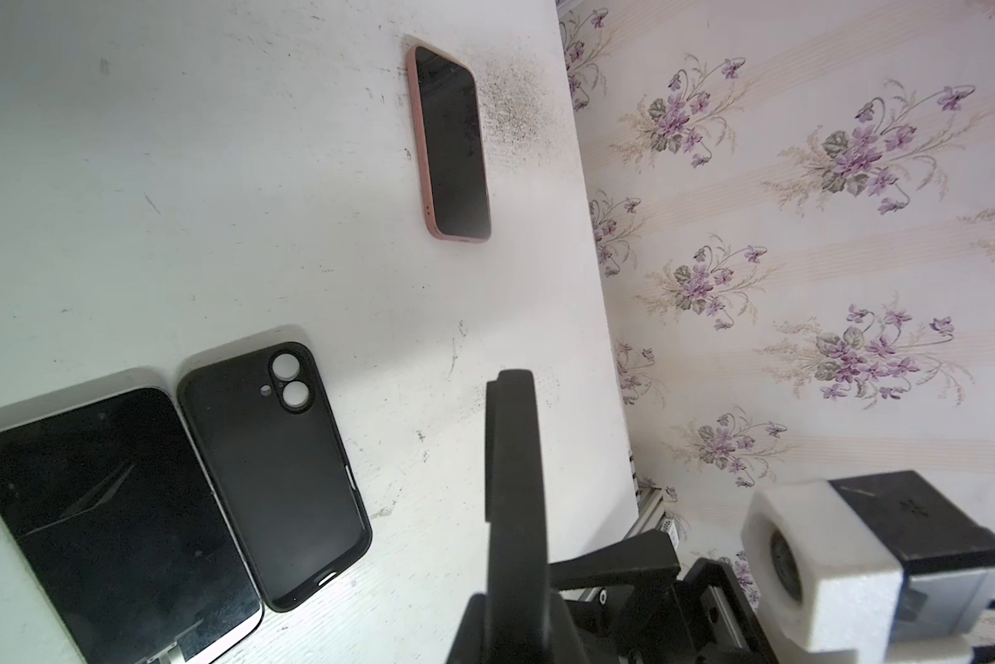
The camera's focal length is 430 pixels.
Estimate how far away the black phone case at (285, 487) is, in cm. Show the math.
Actual size ≈ 15.1 cm
Edges: (237, 357), (322, 586)
Apparent size = √((322 − 237)² + (586 − 357)²) = 244 px
Distance from the camera = focal length × actual size ÷ apparent size = 430 × 15.1 ÷ 244 = 26.6 cm
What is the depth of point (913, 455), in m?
0.52
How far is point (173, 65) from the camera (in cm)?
23.8
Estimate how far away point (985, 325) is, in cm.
45.5
